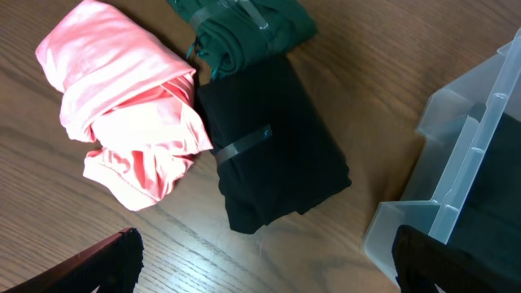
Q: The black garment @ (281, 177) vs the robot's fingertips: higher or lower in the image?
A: The black garment @ (281, 177) is higher in the image.
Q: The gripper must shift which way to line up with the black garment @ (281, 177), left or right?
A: Easy: right.
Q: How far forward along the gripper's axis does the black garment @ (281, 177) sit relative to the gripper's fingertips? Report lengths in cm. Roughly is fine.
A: Roughly 16 centimetres.
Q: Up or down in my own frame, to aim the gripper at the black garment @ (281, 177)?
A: It's down in the gripper's frame.
